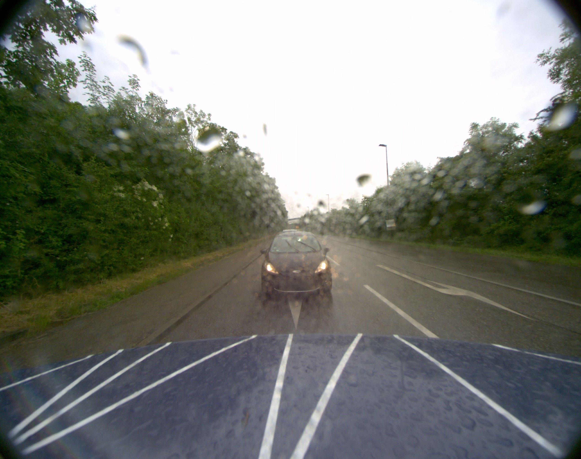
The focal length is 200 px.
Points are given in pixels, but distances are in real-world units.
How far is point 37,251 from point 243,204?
17.2 m

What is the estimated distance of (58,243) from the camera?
491cm

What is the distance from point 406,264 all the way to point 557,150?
8734 mm

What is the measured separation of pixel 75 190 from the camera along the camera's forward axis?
534cm

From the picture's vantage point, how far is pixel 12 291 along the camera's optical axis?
12.5 feet

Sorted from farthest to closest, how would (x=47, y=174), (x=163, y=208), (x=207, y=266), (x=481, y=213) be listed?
(x=481, y=213) → (x=207, y=266) → (x=163, y=208) → (x=47, y=174)

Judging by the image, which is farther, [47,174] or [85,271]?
[47,174]

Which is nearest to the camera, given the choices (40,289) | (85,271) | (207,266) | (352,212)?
(40,289)

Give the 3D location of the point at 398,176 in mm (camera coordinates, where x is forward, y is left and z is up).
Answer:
(22038, -11514, 5934)

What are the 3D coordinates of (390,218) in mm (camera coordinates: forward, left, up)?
(21035, -10153, 1324)

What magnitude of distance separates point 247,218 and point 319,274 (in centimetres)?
2663

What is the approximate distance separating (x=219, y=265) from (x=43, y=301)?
19.9 feet

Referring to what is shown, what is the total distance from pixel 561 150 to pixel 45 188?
19506 millimetres

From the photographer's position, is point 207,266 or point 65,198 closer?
point 65,198

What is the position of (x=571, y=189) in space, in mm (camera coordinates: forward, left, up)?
(8103, -11129, 1672)

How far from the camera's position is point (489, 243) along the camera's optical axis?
11729mm

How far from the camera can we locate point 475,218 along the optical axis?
11.8m

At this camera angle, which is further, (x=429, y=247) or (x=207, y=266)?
(x=429, y=247)

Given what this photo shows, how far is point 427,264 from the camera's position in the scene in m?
8.57

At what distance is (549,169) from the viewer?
32.4 feet

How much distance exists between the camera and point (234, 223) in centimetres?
1847

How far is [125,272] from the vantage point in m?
6.36

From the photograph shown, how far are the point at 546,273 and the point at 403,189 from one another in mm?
12016
